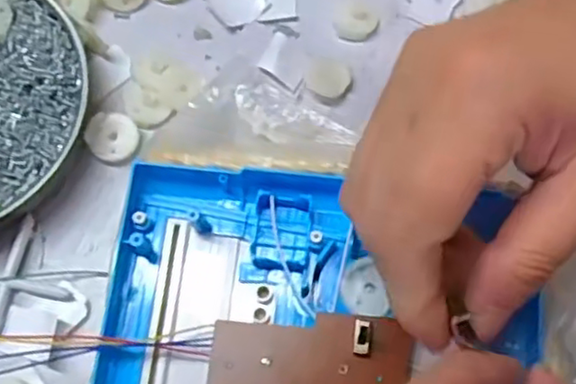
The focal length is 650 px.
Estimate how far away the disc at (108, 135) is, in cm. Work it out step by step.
Edges: (84, 138), (140, 138)
True span ~ 2.6 cm
Apparent span = 140 - 84 = 56 px
Depth = focal length * true span / apparent span = 650 * 2.6 / 56 = 30.2 cm
